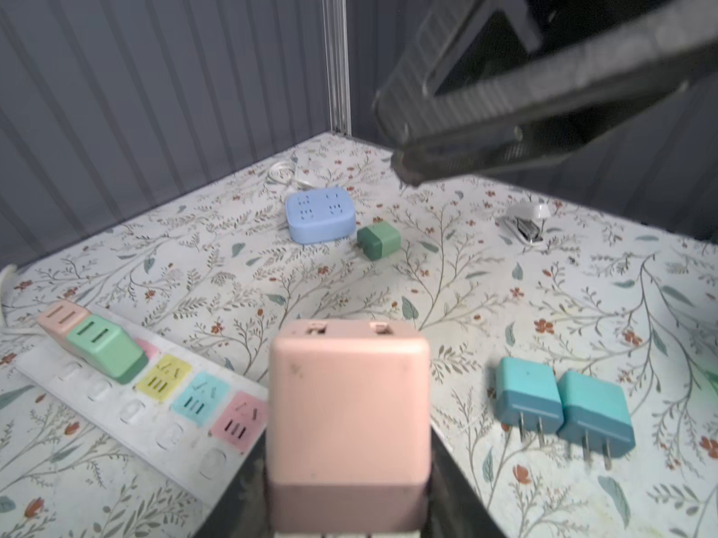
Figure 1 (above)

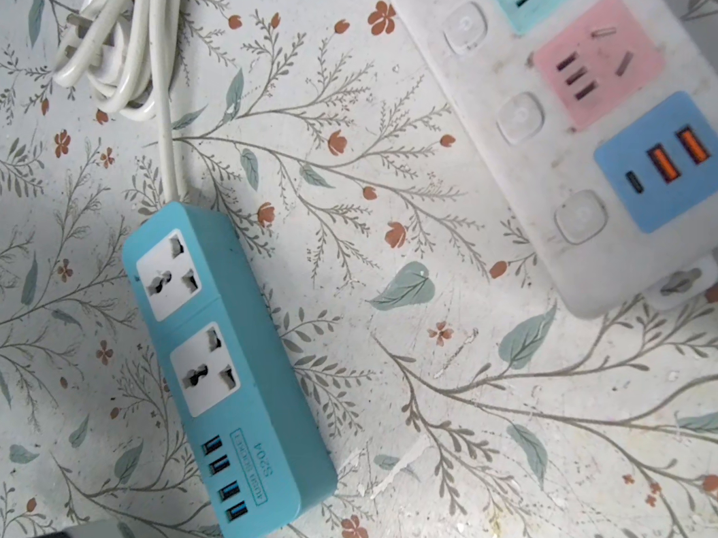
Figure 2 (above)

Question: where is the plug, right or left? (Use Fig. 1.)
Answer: right

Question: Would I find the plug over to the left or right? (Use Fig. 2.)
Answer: right

